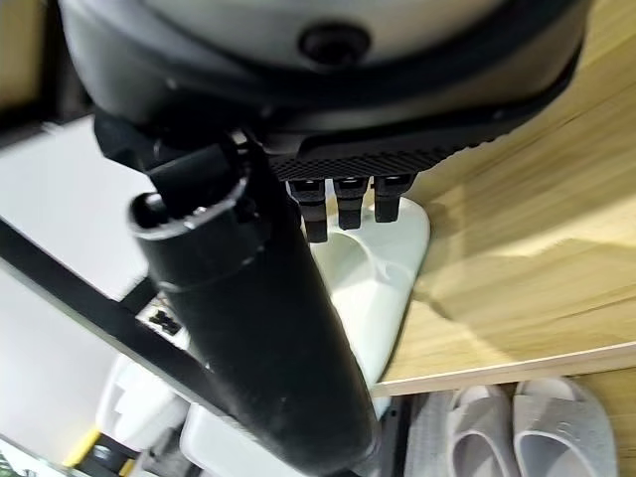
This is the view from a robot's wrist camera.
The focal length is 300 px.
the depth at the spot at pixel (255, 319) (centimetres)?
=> That's 6.9 cm.
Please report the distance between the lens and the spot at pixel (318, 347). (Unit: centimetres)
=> It's 7.9 cm away.
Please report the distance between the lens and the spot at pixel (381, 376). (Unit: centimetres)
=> About 25.2 cm.
